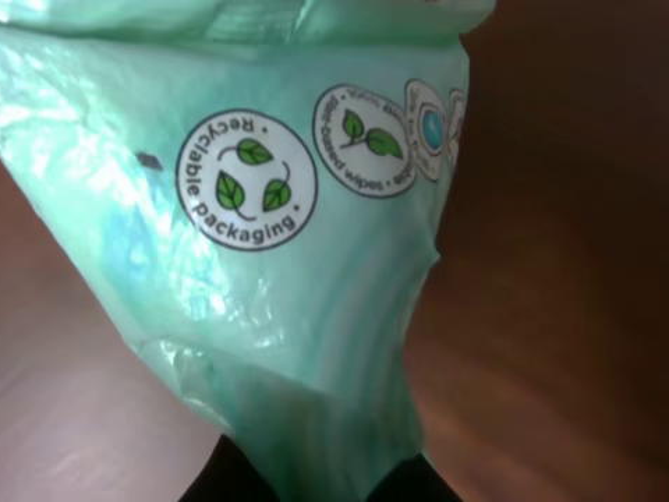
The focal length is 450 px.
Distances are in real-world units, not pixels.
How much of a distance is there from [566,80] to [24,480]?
0.839 feet

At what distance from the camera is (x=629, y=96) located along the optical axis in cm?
18.8

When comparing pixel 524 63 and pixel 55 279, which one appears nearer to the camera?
pixel 55 279

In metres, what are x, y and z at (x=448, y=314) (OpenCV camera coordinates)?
(0.043, 0.024, 0.178)

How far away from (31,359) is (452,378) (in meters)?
0.157

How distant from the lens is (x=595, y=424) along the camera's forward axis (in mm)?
186

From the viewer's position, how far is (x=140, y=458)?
162 millimetres

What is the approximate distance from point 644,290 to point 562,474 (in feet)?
0.262

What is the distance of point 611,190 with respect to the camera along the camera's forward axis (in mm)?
187

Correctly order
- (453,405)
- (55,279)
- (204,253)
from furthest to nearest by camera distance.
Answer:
(453,405) → (55,279) → (204,253)

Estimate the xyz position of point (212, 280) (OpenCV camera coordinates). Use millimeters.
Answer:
(-19, 5, 68)

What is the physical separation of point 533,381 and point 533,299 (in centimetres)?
3.2

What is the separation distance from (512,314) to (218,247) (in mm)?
145

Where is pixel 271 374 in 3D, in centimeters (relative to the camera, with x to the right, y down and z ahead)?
(-1.0, 1.9, 6.9)

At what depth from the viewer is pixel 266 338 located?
6.9 cm

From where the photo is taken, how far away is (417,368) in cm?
17.6

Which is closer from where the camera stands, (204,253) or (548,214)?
(204,253)

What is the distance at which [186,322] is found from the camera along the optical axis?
6.9cm

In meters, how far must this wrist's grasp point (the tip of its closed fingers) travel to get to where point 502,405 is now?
0.116

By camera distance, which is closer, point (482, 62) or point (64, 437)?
point (64, 437)

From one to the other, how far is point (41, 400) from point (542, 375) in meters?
0.190

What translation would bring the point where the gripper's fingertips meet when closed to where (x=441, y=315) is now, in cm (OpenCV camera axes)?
(4.8, -1.0, 8.3)

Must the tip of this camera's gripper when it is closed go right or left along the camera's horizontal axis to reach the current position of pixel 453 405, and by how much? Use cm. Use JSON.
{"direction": "right", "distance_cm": 5.3}

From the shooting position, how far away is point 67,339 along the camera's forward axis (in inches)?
6.20

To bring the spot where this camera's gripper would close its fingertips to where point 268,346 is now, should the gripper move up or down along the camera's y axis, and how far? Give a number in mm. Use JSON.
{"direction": "up", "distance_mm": 20}

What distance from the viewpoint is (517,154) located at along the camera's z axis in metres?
0.181

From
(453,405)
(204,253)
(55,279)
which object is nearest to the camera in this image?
(204,253)
